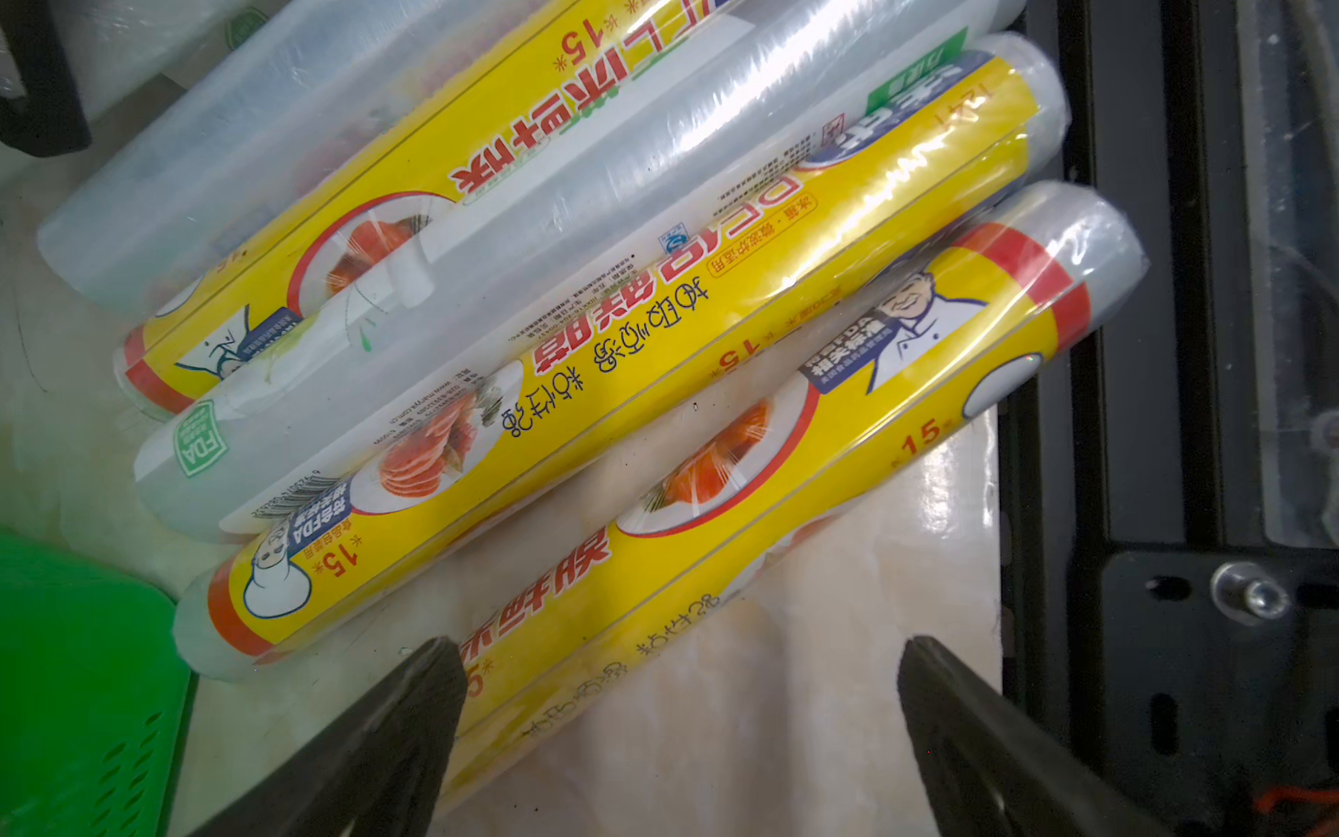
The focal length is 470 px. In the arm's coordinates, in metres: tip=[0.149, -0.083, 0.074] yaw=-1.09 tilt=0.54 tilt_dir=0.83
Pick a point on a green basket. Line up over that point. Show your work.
Green basket: at (123, 734)
Going straight down, the gripper lands at: (699, 604)
Error right in the picture ≈ -0.222 m
Error up in the picture ≈ -0.064 m
Picture right, in the arm's axes = (cos(yaw), sin(yaw)) = (cos(-1.09), sin(-1.09)) = (0.462, -0.887)
Picture up, in the arm's axes = (-sin(yaw), cos(yaw)) = (0.887, 0.462)
Move = error right × picture right + error up × picture up = -0.222 × (0.462, -0.887) + (-0.064) × (0.887, 0.462) = (-0.159, 0.167) m
New position = tip + move = (0.149, -0.083) + (-0.159, 0.167) = (-0.010, 0.084) m
Length of the move = √((-0.159)² + 0.167²) = 0.231 m
Lined up before the move (within 0.02 m)? 0.231 ≥ 0.02, so no
